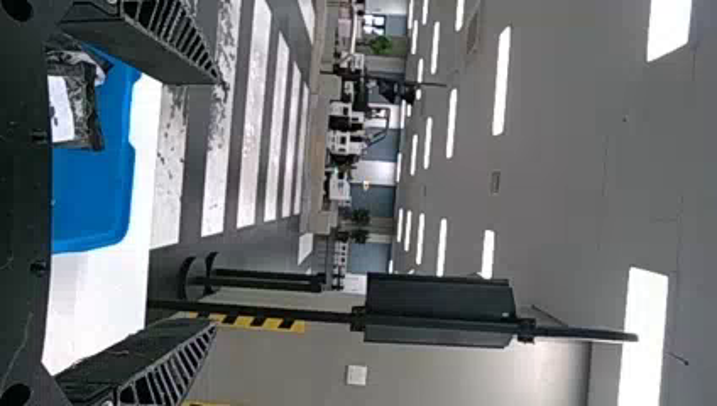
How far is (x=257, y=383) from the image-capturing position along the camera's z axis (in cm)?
233.5

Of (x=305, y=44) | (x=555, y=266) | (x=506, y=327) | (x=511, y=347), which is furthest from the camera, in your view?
(x=305, y=44)

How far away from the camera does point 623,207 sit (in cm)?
214.0

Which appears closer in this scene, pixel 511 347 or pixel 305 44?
pixel 511 347

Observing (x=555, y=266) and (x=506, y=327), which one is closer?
(x=506, y=327)

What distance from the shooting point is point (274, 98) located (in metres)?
4.099

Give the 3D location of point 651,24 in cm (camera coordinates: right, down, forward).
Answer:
(163.6, -98.9, 202.9)

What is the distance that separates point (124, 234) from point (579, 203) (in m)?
2.817

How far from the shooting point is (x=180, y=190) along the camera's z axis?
215.7 centimetres

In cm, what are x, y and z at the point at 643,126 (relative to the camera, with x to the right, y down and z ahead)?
(159.0, -42.1, 202.9)

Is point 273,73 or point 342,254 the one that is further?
point 342,254

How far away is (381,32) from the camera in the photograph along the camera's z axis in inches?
426.84

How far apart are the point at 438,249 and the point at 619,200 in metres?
4.496

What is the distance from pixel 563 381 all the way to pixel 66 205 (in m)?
2.763

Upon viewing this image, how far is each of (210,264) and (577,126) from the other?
2.838 m

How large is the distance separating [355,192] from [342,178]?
2.398 meters

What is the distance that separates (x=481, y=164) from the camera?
4.672 m

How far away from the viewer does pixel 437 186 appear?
276.88 inches

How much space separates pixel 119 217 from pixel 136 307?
0.213m

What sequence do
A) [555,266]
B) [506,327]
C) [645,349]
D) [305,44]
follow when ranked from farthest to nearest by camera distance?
1. [305,44]
2. [555,266]
3. [645,349]
4. [506,327]

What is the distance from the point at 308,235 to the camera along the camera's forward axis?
724.5cm

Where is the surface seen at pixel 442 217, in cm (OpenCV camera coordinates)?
(146.2, 28.9, 646.9)

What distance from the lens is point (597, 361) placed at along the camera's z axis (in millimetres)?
2245
